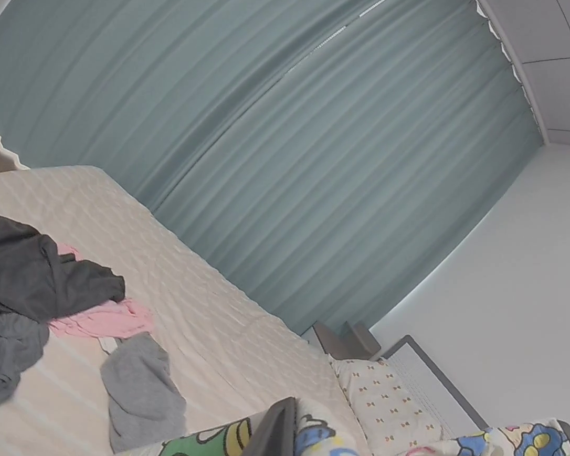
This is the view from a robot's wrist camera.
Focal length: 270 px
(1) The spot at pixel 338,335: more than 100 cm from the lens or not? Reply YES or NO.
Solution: YES
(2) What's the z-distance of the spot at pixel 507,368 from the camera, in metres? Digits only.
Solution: 0.975
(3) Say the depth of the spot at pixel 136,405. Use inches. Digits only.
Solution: 14.5
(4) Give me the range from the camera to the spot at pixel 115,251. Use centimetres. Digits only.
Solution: 77.4
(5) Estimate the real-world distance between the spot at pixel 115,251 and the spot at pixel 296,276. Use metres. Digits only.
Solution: 1.130
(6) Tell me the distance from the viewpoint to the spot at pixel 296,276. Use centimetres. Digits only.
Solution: 169.7
